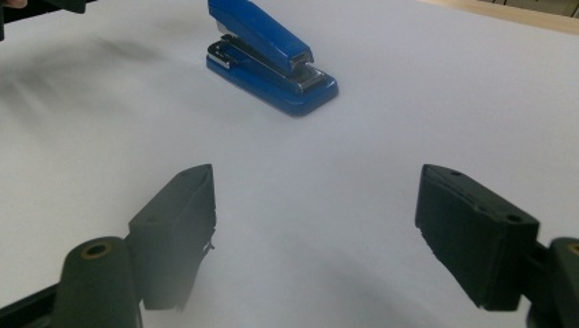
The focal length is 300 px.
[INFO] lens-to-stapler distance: 22.4 centimeters.
